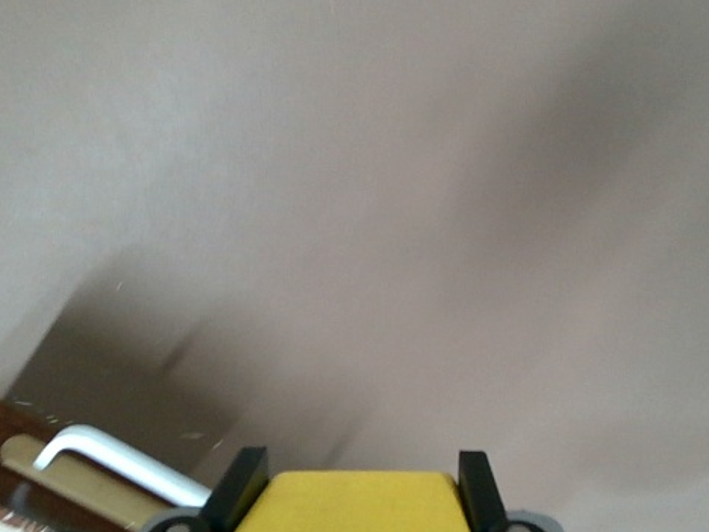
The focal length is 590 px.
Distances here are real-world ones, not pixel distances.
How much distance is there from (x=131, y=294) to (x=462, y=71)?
32.3 centimetres

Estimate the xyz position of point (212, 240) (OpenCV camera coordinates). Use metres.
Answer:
(-0.114, -0.021, 0.487)

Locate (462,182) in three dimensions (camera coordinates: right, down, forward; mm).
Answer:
(89, -68, 473)

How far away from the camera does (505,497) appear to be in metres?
0.57

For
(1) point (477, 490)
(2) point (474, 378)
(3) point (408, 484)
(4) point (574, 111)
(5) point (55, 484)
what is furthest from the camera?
(2) point (474, 378)

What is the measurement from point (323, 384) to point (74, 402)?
0.22 m

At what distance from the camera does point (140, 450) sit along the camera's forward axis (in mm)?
546

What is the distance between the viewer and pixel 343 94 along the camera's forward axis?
1.483 ft

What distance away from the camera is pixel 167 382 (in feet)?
1.72

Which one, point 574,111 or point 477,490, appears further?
point 574,111

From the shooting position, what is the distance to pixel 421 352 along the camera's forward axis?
52.0 centimetres

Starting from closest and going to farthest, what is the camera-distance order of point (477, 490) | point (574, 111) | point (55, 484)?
1. point (477, 490)
2. point (55, 484)
3. point (574, 111)

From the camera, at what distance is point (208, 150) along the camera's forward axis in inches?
18.29

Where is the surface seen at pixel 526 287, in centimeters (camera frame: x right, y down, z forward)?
(15.1, 1.9, 50.2)

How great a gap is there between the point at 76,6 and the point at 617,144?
423 millimetres

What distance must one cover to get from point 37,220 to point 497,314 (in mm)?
384

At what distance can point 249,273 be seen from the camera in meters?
0.50

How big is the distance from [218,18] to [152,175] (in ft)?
0.42

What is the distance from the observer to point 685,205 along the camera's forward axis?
48.1cm

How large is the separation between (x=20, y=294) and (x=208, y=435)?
19.6 cm

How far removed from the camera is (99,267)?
19.41 inches

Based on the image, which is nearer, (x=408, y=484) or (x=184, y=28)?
(x=408, y=484)
